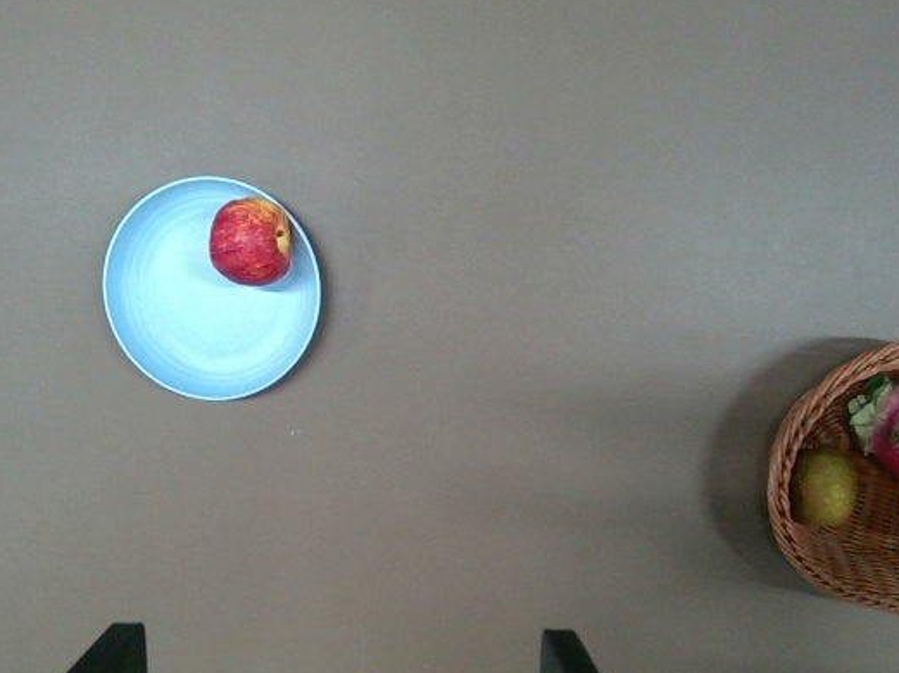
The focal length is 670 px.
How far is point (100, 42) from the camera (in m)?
0.593
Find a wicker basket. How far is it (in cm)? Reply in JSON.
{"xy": [870, 561], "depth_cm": 63.2}
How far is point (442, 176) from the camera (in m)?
0.605
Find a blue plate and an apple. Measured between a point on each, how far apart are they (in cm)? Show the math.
Blue plate: pixel (206, 337), depth ≈ 63.2 cm
Apple: pixel (249, 235), depth ≈ 54.4 cm
Offset in the image plane ≈ 9.4 cm
Depth offset = 63.2 - 54.4 = 8.8 cm
Total distance = sqrt(offset in the image plane^2 + depth offset^2) = sqrt(9.4^2 + 8.8^2) = 12.9 cm
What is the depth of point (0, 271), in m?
0.633
